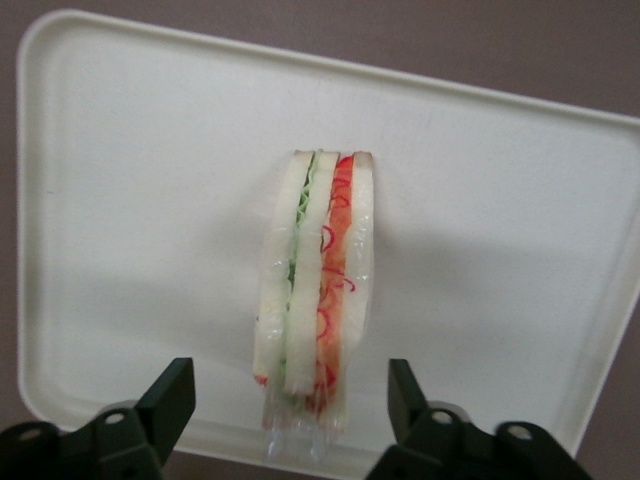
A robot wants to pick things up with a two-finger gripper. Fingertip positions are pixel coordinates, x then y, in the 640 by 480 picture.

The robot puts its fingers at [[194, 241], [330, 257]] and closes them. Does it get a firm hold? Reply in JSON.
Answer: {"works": false, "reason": "finger_hits_object"}

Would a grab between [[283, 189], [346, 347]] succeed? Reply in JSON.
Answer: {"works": false, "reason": "finger_hits_object"}

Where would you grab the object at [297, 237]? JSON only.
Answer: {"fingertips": [[238, 275], [394, 287]]}

